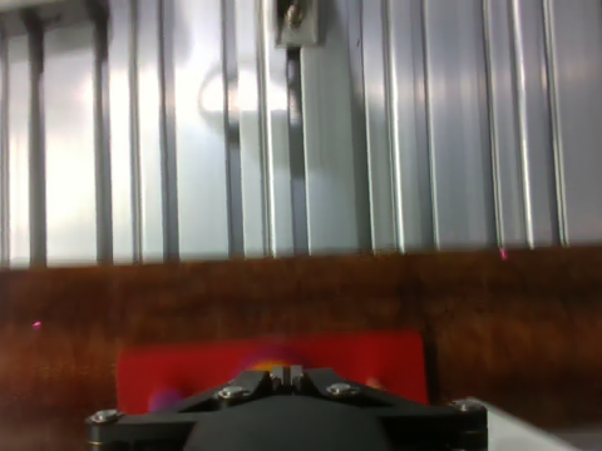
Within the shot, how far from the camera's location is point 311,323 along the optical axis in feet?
1.11

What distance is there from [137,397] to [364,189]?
7.09 inches

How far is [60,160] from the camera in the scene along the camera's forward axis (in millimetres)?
342

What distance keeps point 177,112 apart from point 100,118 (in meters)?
0.05

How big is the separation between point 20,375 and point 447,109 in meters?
0.30

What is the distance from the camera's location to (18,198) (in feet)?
1.11

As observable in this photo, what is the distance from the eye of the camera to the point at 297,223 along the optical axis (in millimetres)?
343

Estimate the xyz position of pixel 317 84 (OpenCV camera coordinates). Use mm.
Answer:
(10, -87, 347)

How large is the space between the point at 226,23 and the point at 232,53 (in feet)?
0.06

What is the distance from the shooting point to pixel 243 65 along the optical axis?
34.7cm

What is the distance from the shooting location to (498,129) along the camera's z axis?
1.142ft

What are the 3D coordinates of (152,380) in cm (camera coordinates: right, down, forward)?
(-8.5, 8.9, 32.6)

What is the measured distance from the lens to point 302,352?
0.33 metres

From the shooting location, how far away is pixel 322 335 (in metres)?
0.34

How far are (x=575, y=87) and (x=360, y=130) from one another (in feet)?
0.44

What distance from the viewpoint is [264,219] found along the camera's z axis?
34.3 centimetres

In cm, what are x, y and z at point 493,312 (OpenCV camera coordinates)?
(11.5, 5.2, 34.1)

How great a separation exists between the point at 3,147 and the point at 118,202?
0.08 metres
